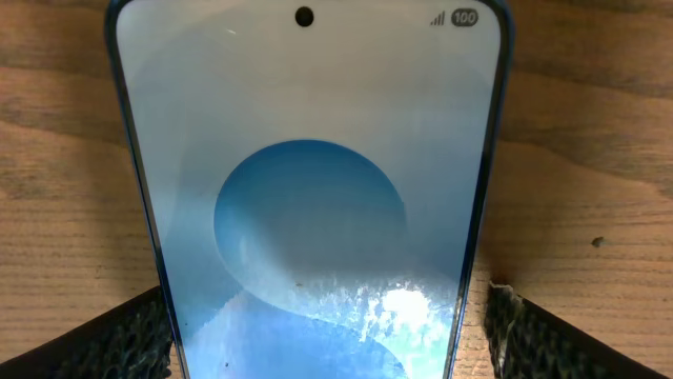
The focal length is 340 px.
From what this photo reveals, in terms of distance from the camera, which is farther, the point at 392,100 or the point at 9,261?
the point at 9,261

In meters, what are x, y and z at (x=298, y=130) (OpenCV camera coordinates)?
(-0.008, -0.012, 0.071)

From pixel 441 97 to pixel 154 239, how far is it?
0.072 meters

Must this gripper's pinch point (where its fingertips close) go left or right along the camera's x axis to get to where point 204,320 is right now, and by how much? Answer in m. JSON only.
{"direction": "left", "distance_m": 0.033}

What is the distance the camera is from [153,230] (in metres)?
0.079

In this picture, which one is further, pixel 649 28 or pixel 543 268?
pixel 543 268

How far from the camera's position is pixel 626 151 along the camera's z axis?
0.256 feet

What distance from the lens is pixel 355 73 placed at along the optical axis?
0.067 meters

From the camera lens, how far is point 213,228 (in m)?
0.078

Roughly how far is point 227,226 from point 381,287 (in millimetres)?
39

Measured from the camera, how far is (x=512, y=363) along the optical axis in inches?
3.52

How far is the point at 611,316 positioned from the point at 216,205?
0.112 metres

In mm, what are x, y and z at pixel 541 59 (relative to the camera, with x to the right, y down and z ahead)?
(43, -28, 71)

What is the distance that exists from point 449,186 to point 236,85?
0.164 ft

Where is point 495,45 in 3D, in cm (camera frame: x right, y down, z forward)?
(3.0, -2.8, 6.6)

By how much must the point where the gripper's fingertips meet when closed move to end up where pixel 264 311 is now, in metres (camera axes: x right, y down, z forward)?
(-0.018, -0.003, -0.010)

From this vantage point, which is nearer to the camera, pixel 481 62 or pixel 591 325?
pixel 481 62

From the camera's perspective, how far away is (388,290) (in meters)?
0.084

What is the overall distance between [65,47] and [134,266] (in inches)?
2.18

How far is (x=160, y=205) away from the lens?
0.076m

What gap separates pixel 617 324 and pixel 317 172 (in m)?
0.098

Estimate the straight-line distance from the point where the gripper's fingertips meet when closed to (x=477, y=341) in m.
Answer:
0.044

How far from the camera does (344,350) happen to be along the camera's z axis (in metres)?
0.090

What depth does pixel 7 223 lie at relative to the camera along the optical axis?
0.089 metres
